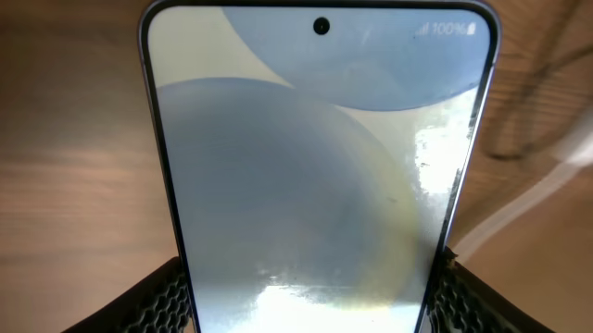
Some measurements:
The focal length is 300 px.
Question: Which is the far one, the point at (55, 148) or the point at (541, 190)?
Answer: point at (541, 190)

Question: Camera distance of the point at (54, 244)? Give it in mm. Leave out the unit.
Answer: 170

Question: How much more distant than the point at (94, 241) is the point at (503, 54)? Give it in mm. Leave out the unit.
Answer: 39

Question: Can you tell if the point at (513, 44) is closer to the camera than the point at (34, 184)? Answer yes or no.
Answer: no

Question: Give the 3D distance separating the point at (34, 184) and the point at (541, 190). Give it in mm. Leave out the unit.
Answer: 612

